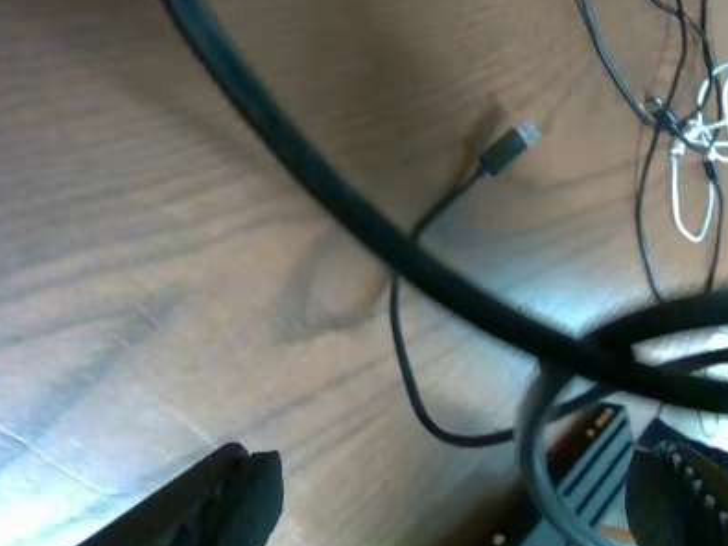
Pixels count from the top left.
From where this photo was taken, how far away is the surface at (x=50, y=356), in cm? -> about 21.7 centimetres
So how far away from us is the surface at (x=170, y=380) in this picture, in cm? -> about 24.1 centimetres
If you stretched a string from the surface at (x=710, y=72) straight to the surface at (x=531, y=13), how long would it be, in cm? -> about 31.5 centimetres
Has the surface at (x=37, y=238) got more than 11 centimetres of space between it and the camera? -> yes
